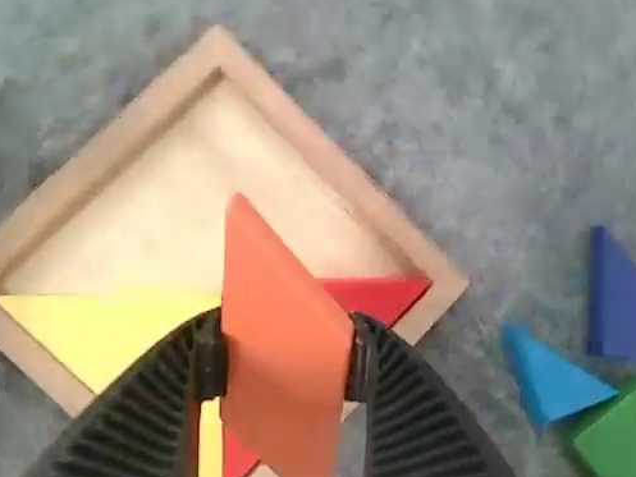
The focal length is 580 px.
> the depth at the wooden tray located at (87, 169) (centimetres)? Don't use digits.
Eighteen centimetres
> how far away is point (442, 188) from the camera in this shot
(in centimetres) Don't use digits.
Twenty-one centimetres
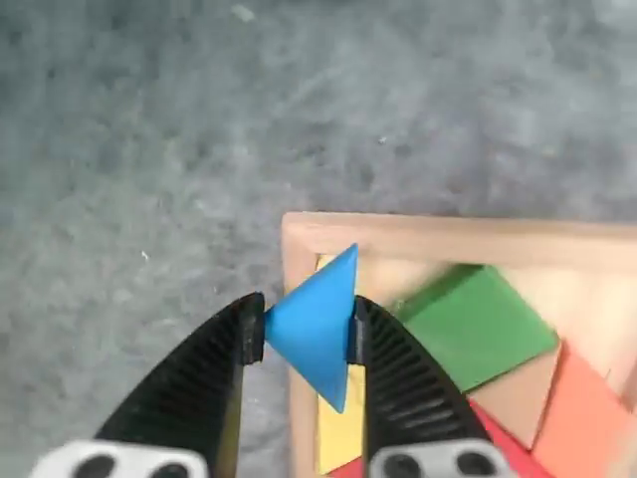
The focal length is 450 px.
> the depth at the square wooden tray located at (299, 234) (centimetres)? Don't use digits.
Fourteen centimetres
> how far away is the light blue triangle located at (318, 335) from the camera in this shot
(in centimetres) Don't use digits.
Twelve centimetres
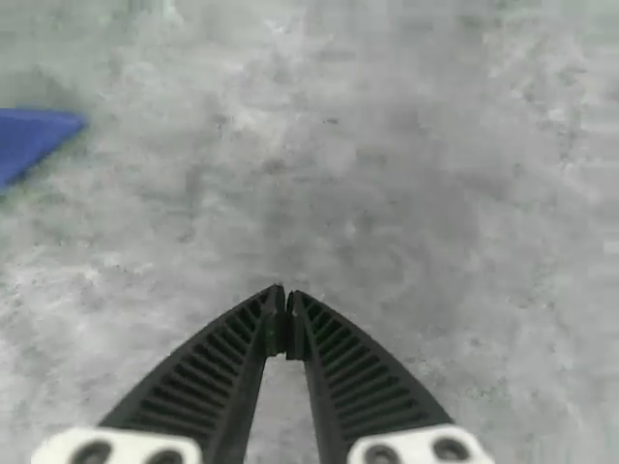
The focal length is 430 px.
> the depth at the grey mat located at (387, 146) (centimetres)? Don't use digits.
Fourteen centimetres
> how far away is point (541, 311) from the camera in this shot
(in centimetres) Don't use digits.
Fourteen centimetres
